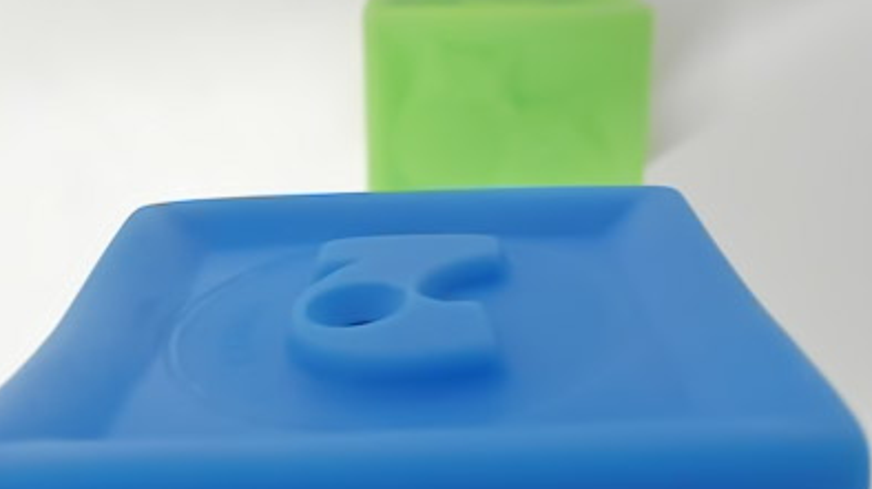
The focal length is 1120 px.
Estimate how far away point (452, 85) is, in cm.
21.3
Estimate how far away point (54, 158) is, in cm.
27.2
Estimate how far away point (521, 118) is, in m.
0.21
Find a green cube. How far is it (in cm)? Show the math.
Location: (501, 82)
Endpoints: (366, 85), (649, 85)
Size in pixels = 649 - 366 = 283 px
Actual size: about 5.4 cm
Distance = focal length * actual size / size in pixels = 1120 * 5.4 / 283 = 21.4 cm
